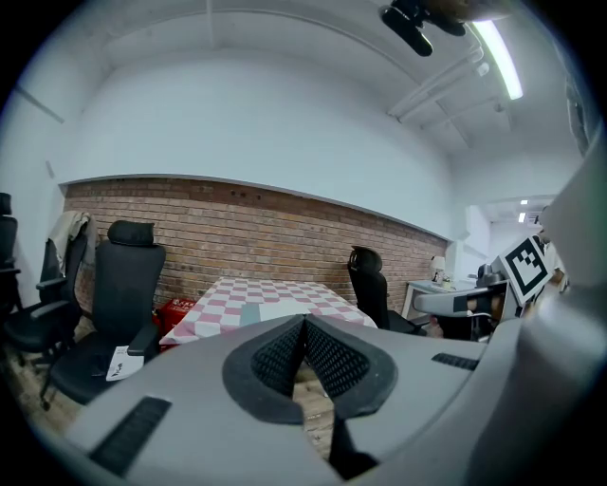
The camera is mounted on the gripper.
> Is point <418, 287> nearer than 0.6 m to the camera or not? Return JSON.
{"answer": false}
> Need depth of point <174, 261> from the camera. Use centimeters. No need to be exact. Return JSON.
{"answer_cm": 85}
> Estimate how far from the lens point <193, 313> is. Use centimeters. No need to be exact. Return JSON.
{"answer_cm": 44}
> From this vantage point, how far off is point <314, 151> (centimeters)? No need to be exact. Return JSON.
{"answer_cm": 99}
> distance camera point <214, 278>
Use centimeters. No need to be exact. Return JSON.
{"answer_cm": 94}
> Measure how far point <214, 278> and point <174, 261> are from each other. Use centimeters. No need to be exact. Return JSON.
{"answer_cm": 34}
